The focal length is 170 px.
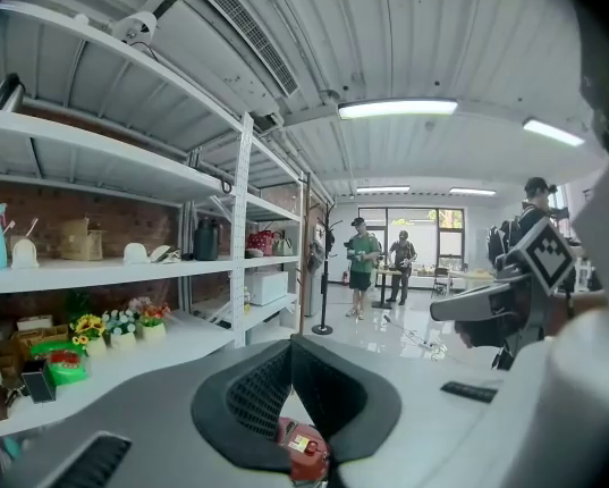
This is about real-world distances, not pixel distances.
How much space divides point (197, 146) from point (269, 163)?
600mm

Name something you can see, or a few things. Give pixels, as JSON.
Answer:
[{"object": "red canister", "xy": [303, 449]}]

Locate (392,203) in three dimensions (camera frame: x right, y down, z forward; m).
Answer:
(2.859, -1.320, 5.235)

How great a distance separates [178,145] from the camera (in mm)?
998

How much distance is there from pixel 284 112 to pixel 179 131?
156.3 cm

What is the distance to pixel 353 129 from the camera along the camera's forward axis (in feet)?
7.535

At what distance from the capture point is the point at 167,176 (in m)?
0.569

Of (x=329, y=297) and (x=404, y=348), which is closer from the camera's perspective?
(x=404, y=348)

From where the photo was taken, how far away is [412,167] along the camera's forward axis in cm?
322.6

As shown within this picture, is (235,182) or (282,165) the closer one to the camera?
(235,182)

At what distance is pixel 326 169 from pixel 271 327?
3.311m

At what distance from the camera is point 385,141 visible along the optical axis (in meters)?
2.497

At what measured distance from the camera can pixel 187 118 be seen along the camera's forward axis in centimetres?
74.5

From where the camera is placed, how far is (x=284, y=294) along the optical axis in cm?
167.1

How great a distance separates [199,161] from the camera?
3.966ft

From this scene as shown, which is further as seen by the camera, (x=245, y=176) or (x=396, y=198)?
(x=396, y=198)

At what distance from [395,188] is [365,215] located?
196.5 centimetres

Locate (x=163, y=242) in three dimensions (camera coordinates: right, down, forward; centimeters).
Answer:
(-103.2, -2.8, 103.1)
